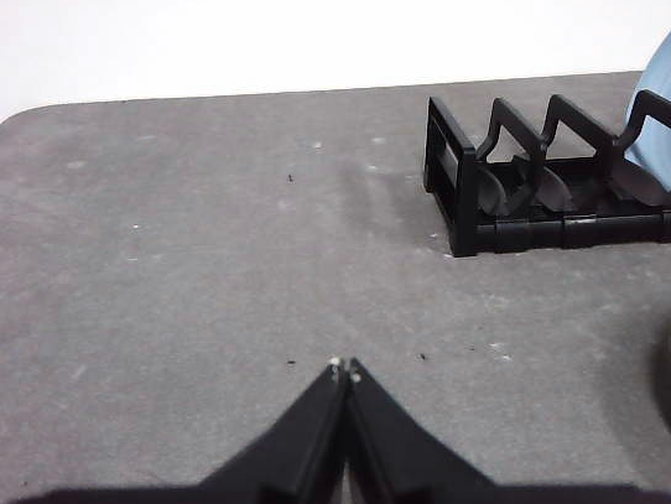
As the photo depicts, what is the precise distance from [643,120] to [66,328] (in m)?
0.449

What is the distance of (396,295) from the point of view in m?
0.357

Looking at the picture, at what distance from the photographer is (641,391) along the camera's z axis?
0.281m

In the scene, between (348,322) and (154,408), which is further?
(348,322)

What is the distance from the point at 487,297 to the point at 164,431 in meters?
0.204

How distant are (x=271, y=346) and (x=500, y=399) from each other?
0.418 feet

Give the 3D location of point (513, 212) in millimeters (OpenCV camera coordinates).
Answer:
(125, -28, 393)

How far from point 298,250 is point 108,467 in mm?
197

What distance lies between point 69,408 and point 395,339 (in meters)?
0.174

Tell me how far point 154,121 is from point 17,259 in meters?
0.297

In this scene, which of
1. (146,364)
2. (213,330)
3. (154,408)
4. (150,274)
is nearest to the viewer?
(154,408)

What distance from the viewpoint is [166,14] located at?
0.697 metres

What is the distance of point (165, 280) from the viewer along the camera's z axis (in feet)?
1.251

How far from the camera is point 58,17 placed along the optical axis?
689mm

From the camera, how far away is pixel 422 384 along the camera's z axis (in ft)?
0.952

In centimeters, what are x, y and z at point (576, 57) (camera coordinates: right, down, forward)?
(32.6, -26.3, 76.5)

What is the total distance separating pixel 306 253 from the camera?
0.405 meters

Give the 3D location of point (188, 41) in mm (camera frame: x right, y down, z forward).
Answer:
(-183, -263, 716)

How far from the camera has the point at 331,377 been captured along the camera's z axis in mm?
117

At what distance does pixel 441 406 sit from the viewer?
0.909ft

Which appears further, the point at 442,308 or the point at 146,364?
the point at 442,308

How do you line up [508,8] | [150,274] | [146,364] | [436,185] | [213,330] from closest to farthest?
[146,364] → [213,330] → [150,274] → [436,185] → [508,8]

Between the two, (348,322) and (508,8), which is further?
(508,8)
